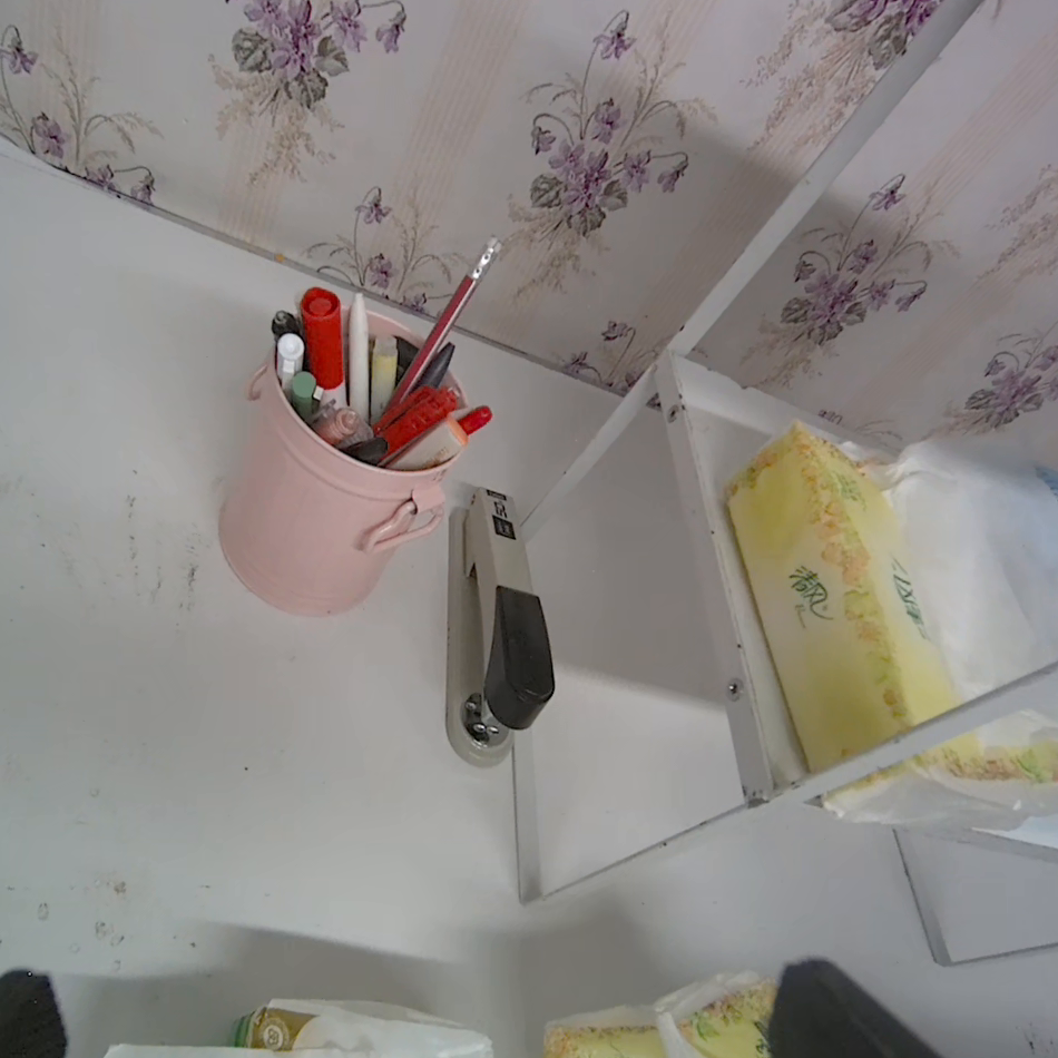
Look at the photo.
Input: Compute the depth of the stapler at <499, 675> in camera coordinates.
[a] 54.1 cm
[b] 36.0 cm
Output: b
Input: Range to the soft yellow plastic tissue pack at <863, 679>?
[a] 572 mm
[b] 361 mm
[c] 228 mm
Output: c
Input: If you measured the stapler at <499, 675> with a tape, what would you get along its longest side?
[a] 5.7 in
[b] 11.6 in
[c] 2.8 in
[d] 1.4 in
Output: a
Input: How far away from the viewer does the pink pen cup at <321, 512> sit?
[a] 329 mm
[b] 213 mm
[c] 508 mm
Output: a
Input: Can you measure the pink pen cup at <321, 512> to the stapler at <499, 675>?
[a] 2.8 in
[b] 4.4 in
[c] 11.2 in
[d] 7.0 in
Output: b
